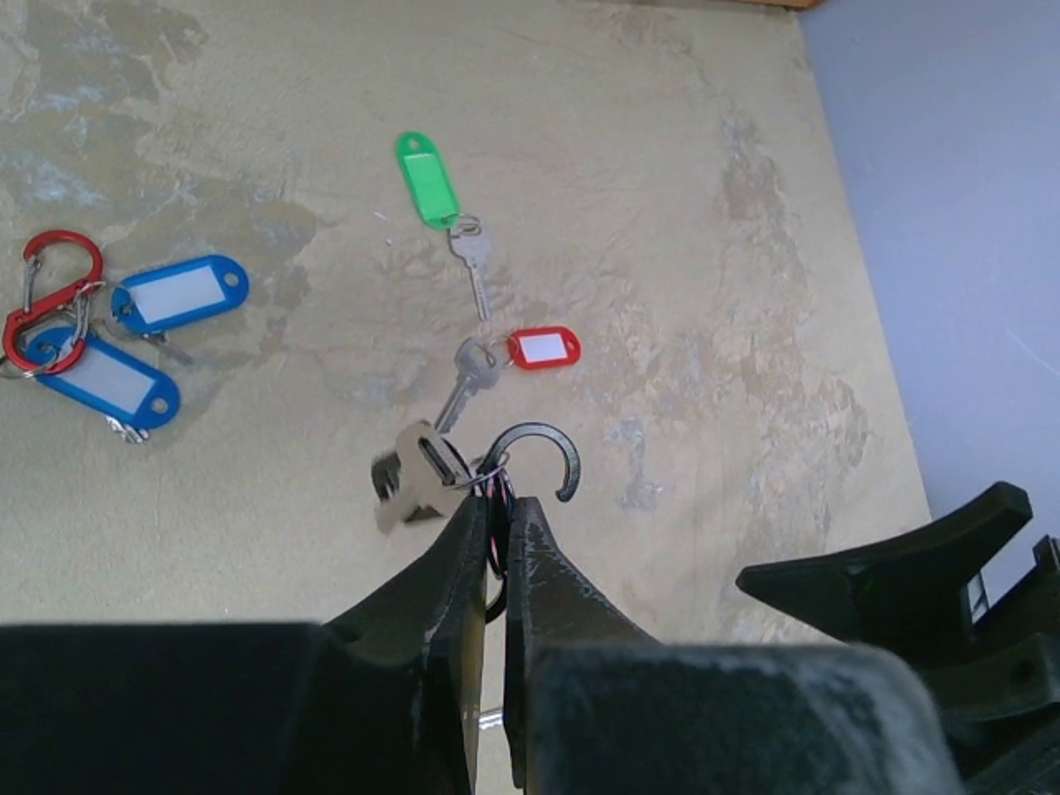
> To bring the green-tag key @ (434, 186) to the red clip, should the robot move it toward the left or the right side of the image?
left
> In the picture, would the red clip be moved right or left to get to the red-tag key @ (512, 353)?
right
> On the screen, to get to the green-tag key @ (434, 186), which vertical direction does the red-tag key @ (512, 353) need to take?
up
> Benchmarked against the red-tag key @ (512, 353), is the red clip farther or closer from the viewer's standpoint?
closer
